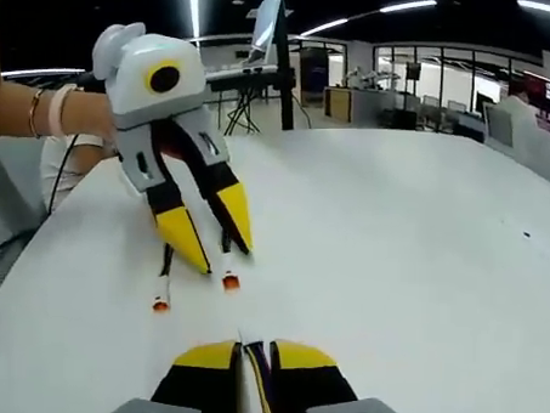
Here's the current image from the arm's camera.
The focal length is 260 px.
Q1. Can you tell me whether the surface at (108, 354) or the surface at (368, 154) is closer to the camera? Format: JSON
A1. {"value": "surface at (108, 354)"}

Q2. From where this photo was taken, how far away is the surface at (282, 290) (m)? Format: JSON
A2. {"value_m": 0.158}

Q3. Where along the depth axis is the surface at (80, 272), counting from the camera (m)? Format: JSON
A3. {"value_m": 0.165}

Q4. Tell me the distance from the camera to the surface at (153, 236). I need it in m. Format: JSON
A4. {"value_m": 0.212}

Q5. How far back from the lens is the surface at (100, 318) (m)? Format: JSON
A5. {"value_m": 0.127}

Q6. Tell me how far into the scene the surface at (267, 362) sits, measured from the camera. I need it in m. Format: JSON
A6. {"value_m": 0.108}

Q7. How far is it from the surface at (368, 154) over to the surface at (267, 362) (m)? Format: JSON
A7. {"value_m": 0.397}

